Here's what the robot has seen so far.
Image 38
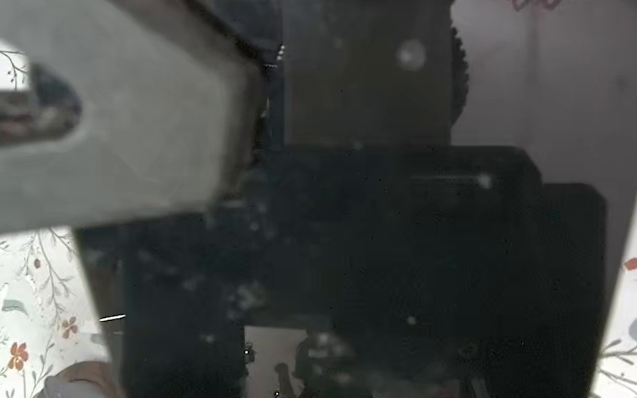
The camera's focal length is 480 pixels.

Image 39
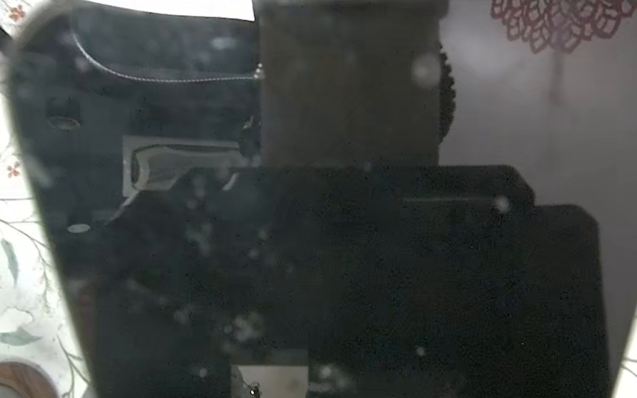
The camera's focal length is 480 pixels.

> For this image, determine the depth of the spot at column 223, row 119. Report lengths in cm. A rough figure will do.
Approximately 5 centimetres
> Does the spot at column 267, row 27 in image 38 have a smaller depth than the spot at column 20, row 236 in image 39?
Yep
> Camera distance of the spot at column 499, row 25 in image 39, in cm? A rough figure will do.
Approximately 4 centimetres
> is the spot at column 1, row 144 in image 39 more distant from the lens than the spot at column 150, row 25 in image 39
Yep
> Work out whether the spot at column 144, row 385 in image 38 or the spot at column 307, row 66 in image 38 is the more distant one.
The spot at column 144, row 385 in image 38
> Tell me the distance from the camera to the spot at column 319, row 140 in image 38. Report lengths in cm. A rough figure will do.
Approximately 6 centimetres
